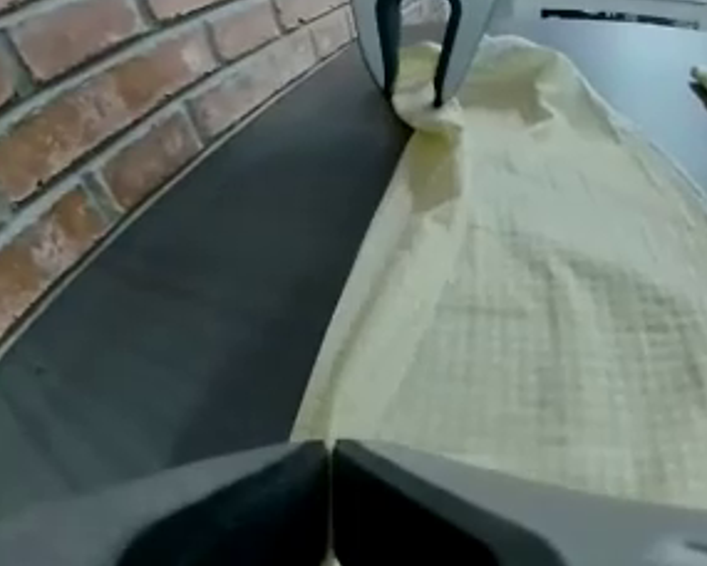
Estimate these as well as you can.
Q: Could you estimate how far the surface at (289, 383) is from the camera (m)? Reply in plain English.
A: From the lens, the surface at (289, 383) is about 0.151 m away.
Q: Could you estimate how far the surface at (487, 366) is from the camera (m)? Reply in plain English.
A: From the lens, the surface at (487, 366) is about 0.139 m away.
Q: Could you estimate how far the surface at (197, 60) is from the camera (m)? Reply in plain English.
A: From the lens, the surface at (197, 60) is about 0.299 m away.
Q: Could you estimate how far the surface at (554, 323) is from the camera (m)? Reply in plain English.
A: From the lens, the surface at (554, 323) is about 0.145 m away.
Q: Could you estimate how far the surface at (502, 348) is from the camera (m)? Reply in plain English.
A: From the lens, the surface at (502, 348) is about 0.143 m away.
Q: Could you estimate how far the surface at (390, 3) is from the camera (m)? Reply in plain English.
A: From the lens, the surface at (390, 3) is about 0.237 m away.
